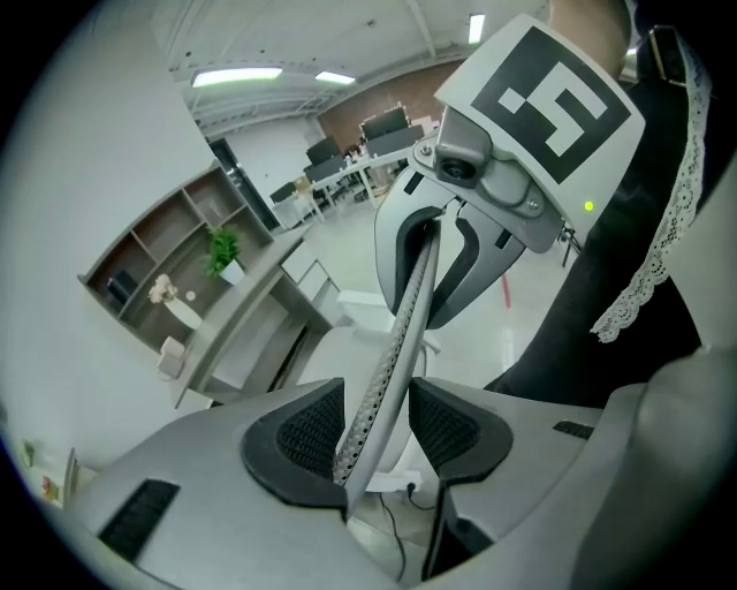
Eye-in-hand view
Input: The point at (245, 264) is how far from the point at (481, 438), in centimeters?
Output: 118.8cm
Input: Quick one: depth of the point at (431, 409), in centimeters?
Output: 7.0cm
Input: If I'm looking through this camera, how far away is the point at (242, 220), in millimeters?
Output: 852mm
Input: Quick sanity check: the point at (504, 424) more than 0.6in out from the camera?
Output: yes
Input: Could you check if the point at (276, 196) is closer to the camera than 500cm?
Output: yes
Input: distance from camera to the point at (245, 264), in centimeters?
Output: 89.8cm
